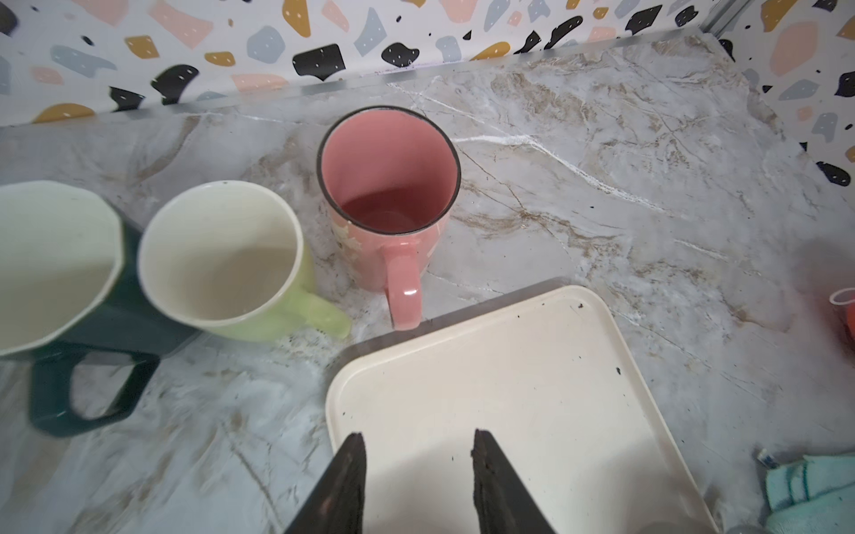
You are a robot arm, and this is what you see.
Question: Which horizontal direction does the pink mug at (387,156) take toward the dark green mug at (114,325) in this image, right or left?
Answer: left

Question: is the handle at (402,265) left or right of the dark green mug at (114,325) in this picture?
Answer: right

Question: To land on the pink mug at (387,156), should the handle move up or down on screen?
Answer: up

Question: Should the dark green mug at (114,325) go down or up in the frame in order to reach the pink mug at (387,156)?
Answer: up

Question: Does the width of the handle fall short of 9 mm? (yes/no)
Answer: no

